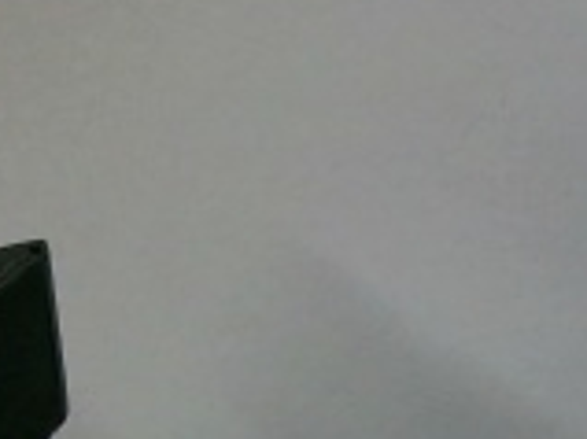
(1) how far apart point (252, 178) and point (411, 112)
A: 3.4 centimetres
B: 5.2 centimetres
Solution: A: 3.4 centimetres
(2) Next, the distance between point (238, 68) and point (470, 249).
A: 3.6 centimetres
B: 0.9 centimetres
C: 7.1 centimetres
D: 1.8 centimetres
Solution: C: 7.1 centimetres
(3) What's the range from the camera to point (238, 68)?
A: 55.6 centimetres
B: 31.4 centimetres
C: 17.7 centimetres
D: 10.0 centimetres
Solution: C: 17.7 centimetres
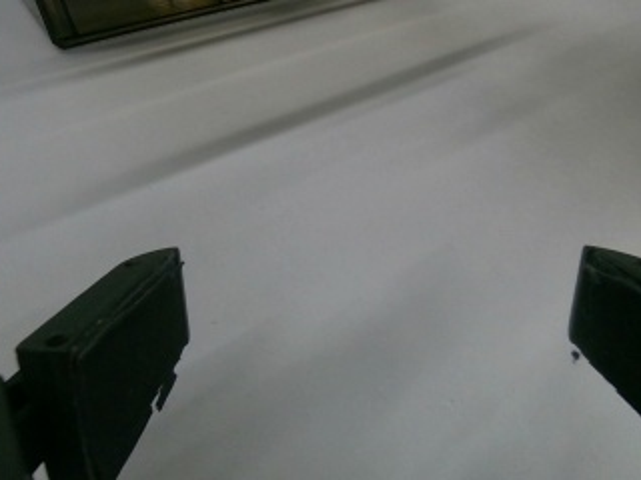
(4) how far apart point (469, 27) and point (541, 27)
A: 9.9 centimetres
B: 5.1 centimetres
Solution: B: 5.1 centimetres
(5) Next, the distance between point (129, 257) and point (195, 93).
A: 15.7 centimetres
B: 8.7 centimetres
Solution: B: 8.7 centimetres
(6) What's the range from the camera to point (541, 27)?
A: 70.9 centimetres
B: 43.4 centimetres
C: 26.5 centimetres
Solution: C: 26.5 centimetres
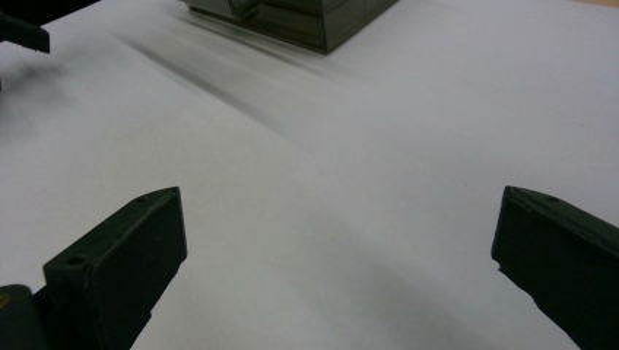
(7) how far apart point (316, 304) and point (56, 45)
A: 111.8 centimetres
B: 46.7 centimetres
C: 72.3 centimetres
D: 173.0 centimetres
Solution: B: 46.7 centimetres
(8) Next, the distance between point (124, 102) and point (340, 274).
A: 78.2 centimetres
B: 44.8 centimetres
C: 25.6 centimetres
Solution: C: 25.6 centimetres
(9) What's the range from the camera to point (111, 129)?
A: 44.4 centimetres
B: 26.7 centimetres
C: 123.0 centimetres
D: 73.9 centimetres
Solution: B: 26.7 centimetres
